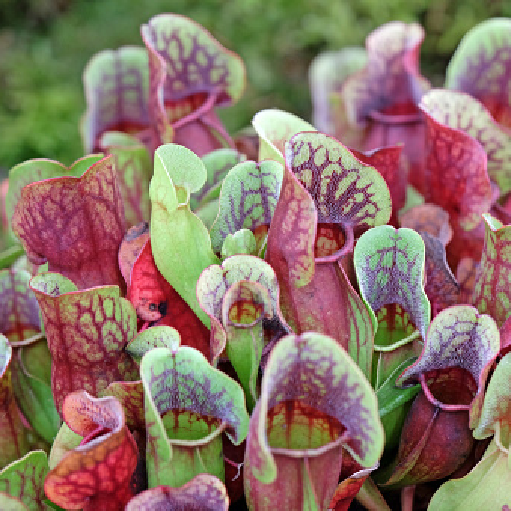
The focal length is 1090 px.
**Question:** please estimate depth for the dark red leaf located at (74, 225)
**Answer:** 44.9 cm.

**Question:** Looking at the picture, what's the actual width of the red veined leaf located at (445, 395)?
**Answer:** 3.4 cm.

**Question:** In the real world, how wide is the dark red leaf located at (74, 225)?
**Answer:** 4.3 cm.

